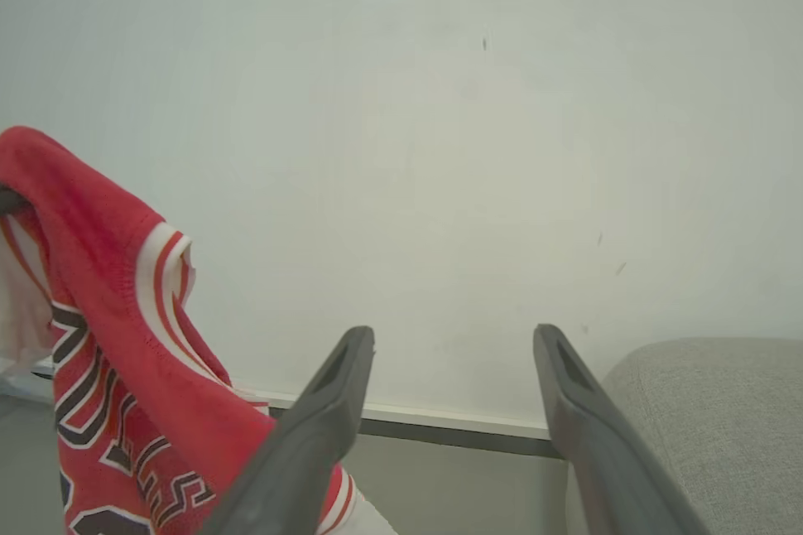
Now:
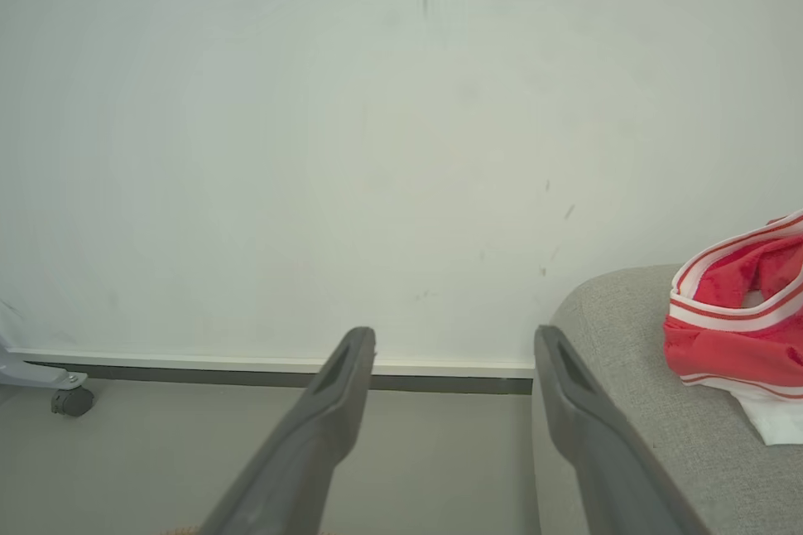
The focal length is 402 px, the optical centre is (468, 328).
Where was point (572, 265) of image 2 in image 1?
[616, 325]
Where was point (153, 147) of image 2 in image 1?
[189, 172]
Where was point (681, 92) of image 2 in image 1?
[751, 154]
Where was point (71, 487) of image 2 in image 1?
[60, 516]
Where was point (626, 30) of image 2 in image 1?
[696, 86]
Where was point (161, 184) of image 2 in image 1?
[193, 209]
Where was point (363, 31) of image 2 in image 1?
[416, 72]
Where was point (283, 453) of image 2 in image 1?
on the gripper
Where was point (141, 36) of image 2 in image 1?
[190, 60]
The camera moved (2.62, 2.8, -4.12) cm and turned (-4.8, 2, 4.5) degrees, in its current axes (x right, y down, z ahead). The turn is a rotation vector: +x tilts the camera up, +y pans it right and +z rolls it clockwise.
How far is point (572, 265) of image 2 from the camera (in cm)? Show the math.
Same point in image 1: (616, 325)
Lens distortion: small
Without the rotation = (616, 325) rotated by (4.8, -2, -4.5) degrees = (599, 280)
Parallax in x = 599 − 572 = 27 px
Pixels from centre = 599 − 468 = 131 px
Depth = (focal length × move right − pixels from centre × move ahead) ÷ parallax = (402 × 2.62 − 131 × (-4.12)) ÷ 27 = (1053.24 − (-539.72)) ÷ 27 = 1592.96 ÷ 27 = 59.0 cm
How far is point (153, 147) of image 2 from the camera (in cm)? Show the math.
Same point in image 1: (189, 172)
Lens distortion: too large to triangulate
Depth ≈ 54.6 cm
